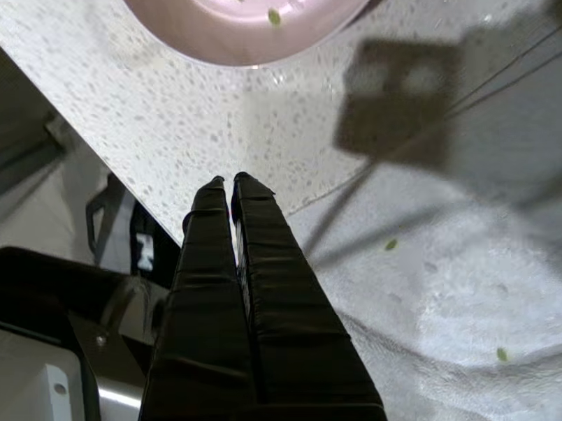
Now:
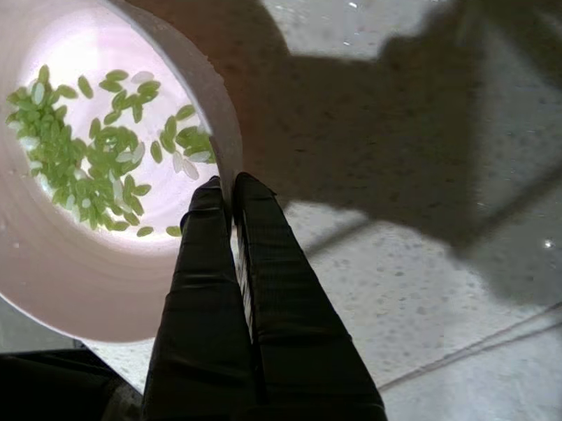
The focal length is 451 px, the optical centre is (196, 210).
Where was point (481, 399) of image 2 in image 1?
[446, 179]
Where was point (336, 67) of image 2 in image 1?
out of view
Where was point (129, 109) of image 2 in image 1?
out of view
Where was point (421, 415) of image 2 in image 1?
[394, 203]
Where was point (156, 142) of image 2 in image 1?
out of view
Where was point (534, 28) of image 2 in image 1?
out of view
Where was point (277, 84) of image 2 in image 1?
out of view
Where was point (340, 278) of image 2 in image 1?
[323, 60]
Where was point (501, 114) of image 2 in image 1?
out of view
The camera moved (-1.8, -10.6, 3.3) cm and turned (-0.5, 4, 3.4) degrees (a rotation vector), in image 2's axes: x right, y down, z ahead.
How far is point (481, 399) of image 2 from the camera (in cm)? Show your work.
Match in image 1: (446, 179)
Lens distortion: small
Corrected for the turn = (446, 179) rotated by (0.5, -4, -3.4) degrees = (404, 163)
Disparity in y = 163 - 399 = -236 px
Pixels from centre = 163 - 210 = -47 px
Depth = (focal length * move down - pixels from centre * move ahead) / disparity = (451 * (-10.6) - (-47) * 3.3) / (-236) = (-4780.6 - (-155.1)) / (-236) = -4625.5 / (-236) = 19.6 cm
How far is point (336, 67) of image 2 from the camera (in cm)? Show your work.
Match in image 1: out of view, so can't triangulate
Estimated depth ~ 14.9 cm
